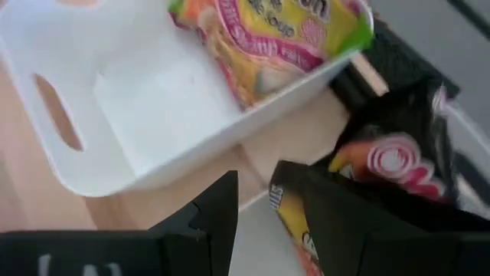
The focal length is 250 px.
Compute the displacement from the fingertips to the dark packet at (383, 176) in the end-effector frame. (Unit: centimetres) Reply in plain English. 4.9 centimeters to the right, 0.3 centimeters up and 0.0 centimeters back, gripper frame.
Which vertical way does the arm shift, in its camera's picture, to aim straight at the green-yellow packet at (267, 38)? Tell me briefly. Looks like up.
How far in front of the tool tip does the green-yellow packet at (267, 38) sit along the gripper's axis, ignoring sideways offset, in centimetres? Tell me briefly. Estimated 8.4 centimeters.
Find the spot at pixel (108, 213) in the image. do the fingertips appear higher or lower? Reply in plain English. The fingertips are higher in the image.
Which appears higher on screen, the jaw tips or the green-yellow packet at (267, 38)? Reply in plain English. In the image, the green-yellow packet at (267, 38) appears higher than the jaw tips.
